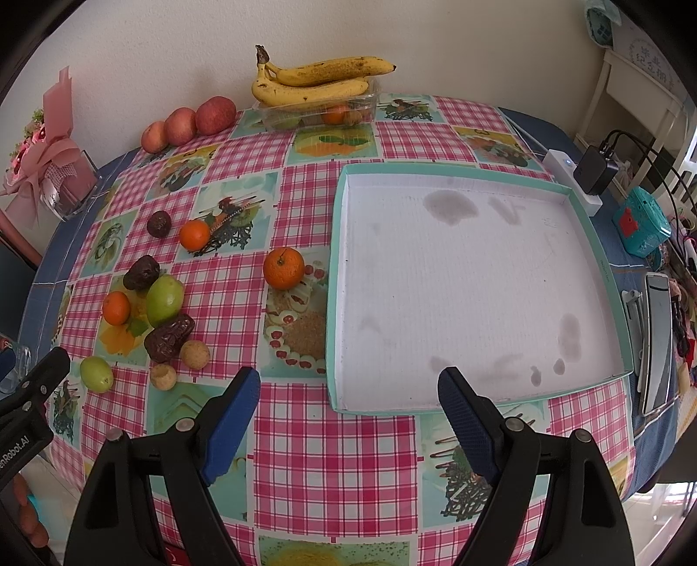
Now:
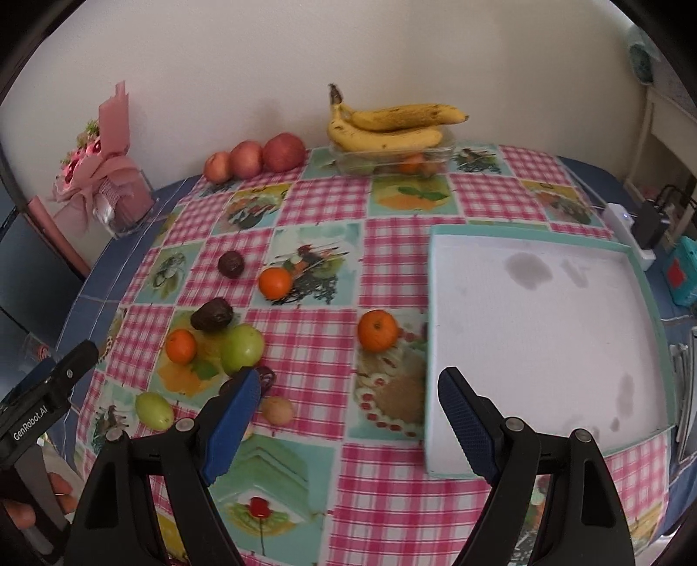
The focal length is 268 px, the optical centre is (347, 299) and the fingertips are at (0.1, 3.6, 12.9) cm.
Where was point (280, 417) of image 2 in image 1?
[197, 360]
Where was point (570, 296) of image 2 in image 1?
[499, 233]
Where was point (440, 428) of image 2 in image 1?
[350, 363]
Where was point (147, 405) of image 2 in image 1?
[88, 368]
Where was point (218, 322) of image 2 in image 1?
[145, 279]
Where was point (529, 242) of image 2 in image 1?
[452, 179]
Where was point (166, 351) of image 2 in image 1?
[104, 315]
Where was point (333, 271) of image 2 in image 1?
[250, 218]
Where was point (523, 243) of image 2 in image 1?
[446, 180]
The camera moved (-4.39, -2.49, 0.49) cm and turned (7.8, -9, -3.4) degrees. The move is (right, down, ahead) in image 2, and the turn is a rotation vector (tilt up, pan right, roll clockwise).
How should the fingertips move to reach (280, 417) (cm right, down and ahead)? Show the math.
Same point in image 1: (197, 360)
Lens distortion: too large to triangulate
Estimated depth ≈ 19.8 cm
Right of the camera ≈ -5.4 cm
Down from the camera ≈ 9.6 cm
Offset = (right, down, depth) - fingertips = (-5.4, 9.6, 19.8) - (0.1, 3.6, 12.9) = (-5.5, 6.0, 6.9) cm
If I closed now, would that point be between the fingertips? no
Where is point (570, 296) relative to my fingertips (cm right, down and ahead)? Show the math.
Same point in image 1: (499, 233)
Lens distortion: too large to triangulate
Estimated depth ≈ 21.5 cm
Right of the camera ≈ 24.1 cm
Down from the camera ≈ -0.3 cm
Offset = (right, down, depth) - fingertips = (24.1, -0.3, 21.5) - (0.1, 3.6, 12.9) = (24.0, -3.9, 8.6) cm
If I closed now, would that point be between the fingertips? no
